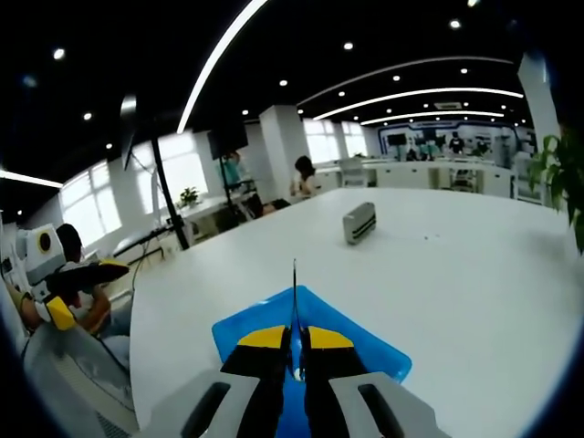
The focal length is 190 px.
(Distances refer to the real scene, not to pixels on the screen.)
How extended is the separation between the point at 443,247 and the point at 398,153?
18.057ft

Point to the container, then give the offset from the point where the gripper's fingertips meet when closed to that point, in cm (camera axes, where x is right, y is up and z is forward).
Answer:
(234,328), offset (-7.2, -4.6, 6.9)

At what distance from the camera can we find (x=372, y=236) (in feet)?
1.422

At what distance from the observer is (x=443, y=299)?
0.637ft

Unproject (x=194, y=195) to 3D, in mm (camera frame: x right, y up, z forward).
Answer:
(-1643, 646, 2848)

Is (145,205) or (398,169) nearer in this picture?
(398,169)

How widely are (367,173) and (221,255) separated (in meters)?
2.733

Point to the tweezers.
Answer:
[294, 292]

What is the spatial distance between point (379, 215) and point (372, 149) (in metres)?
6.436

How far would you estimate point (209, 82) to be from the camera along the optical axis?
219.7 cm

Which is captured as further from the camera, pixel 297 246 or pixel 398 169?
pixel 398 169

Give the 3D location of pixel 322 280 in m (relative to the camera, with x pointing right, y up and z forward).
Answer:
(0.048, -0.078, 0.320)

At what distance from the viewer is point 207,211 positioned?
6.459ft

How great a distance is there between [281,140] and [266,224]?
11.847ft

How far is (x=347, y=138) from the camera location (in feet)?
18.941

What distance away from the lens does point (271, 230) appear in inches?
25.57

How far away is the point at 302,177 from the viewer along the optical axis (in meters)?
2.241

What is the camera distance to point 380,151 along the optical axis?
5.814 m

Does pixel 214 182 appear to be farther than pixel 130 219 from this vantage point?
Yes
